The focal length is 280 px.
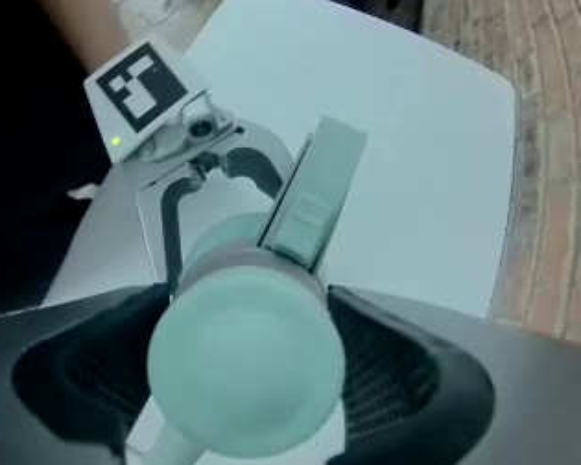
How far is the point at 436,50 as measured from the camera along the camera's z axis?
16.45 inches

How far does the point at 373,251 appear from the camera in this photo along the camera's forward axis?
0.380 metres

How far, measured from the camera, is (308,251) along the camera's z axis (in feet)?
0.336

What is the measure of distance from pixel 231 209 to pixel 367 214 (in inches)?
7.27

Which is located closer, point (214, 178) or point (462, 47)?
point (214, 178)

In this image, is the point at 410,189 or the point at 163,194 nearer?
the point at 163,194

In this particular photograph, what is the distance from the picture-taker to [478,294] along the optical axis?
0.389 meters

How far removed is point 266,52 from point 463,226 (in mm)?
411

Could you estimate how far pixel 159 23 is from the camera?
1105 mm

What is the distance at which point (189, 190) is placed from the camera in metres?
0.227

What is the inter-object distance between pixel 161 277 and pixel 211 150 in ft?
0.358

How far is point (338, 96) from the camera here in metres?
0.393

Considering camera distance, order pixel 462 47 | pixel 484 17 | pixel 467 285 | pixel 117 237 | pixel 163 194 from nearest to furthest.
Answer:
pixel 163 194 → pixel 117 237 → pixel 467 285 → pixel 484 17 → pixel 462 47

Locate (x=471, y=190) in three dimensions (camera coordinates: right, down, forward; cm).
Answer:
(28.0, -5.0, 40.0)

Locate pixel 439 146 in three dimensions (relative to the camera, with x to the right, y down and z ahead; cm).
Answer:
(23.7, -12.2, 40.1)

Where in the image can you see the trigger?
(310, 190)

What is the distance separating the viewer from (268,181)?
0.803 feet

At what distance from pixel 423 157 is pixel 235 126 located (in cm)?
30.9
